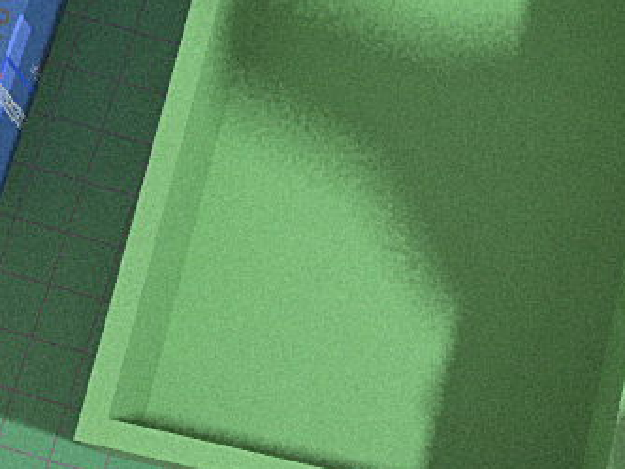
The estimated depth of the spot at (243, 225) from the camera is 0.47 metres.
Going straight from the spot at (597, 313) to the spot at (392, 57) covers 0.09 metres.
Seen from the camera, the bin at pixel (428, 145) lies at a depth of 0.47 metres.
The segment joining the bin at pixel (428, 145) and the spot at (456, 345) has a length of 0.05 metres.
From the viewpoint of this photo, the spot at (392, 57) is 0.48 metres away.
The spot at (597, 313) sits 0.46 metres from the camera.
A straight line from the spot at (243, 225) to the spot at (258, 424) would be 0.05 metres long.
